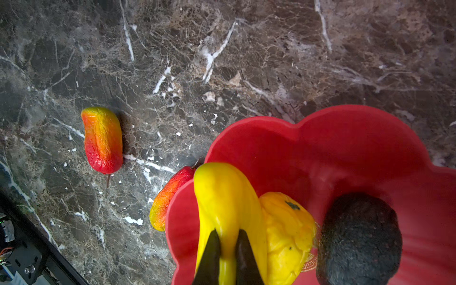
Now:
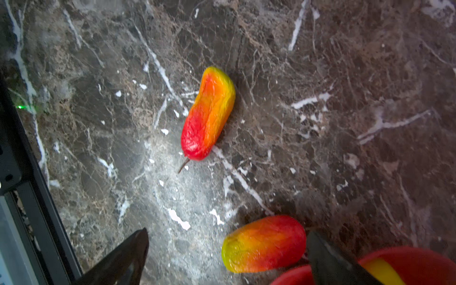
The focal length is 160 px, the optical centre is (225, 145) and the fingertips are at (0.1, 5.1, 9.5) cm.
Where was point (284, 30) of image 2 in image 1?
[123, 51]
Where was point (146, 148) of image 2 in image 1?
[94, 186]
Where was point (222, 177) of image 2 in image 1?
[142, 172]
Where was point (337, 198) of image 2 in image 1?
[216, 130]
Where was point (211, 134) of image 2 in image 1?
[103, 149]
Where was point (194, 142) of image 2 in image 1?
[96, 161]
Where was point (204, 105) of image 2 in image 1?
[90, 134]
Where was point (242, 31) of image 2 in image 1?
[104, 72]
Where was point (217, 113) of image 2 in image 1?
[99, 133]
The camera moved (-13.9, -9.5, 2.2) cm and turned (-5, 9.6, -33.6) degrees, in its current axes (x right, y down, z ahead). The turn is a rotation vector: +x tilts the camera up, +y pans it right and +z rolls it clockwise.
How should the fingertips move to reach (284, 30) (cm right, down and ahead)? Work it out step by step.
Match in image 1: (123, 51)
Lens distortion: small
Corrected for the turn = (123, 51) rotated by (5, -9.6, 33.6) degrees = (163, -37)
Parallax in x = 163 − 284 = -121 px
Pixels from centre = 163 − 225 = -62 px
Depth = (focal length × move right − pixels from centre × move ahead) ÷ parallax = (160 × (-13.9) − (-62) × 2.2) ÷ (-121) = (-2224 − (-136.4)) ÷ (-121) = -2087.6 ÷ (-121) = 17.3 cm
Right of the camera ≈ 6.3 cm
Down from the camera ≈ -11.7 cm
From the fingertips = (right, down, depth) − fingertips = (6.3, -11.7, 17.3) − (0.1, 5.1, 9.5) = (6.2, -16.8, 7.8) cm
Is that point where the fingertips would close? no
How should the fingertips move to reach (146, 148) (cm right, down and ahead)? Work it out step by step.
Match in image 1: (94, 186)
Lens distortion: small
Corrected for the turn = (94, 186) rotated by (5, -9.6, 33.6) degrees = (45, 76)
Parallax in x = 45 − 146 = -101 px
Pixels from centre = 45 − 225 = -180 px
Depth = (focal length × move right − pixels from centre × move ahead) ÷ parallax = (160 × (-13.9) − (-180) × 2.2) ÷ (-101) = (-2224 − (-396)) ÷ (-101) = -1828 ÷ (-101) = 18.1 cm
Right of the camera = (x − centre x) × depth ÷ focal length = (146 − 225) × 18.1 ÷ 160 = -8.9 cm
Down from the camera = (y − centre y) × depth ÷ focal length = (148 − 145) × 18.1 ÷ 160 = 0.3 cm
From the fingertips = (right, down, depth) − fingertips = (-8.9, 0.3, 18.1) − (0.1, 5.1, 9.5) = (-9.0, -4.8, 8.6) cm
Is that point where the fingertips would close? no
